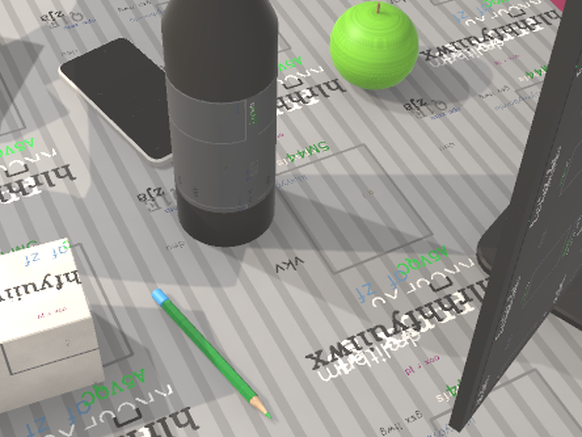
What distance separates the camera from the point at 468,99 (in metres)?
0.889

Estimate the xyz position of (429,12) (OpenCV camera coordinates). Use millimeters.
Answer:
(135, -200, 968)

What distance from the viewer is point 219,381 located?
698mm

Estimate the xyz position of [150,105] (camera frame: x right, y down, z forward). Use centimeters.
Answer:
(-11.9, -9.6, 86.1)

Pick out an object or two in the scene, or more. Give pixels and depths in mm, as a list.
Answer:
- phone (125, 95): 868 mm
- bottle (220, 68): 637 mm
- pencil (209, 351): 704 mm

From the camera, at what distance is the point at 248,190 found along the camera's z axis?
732 millimetres

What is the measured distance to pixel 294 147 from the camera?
2.770 ft

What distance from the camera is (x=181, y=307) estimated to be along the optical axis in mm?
737

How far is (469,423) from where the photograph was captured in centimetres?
68.0

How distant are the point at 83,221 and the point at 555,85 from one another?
1.582 ft

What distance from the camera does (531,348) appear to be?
0.720 metres

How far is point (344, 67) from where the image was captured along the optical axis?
860 mm
